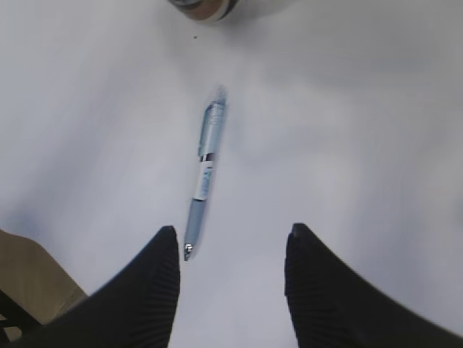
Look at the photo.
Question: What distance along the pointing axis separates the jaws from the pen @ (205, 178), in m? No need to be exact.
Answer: 0.16 meters or so.

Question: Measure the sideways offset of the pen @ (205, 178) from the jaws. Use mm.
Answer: About 17 millimeters left.

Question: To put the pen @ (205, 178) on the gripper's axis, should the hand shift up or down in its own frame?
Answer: Move down.

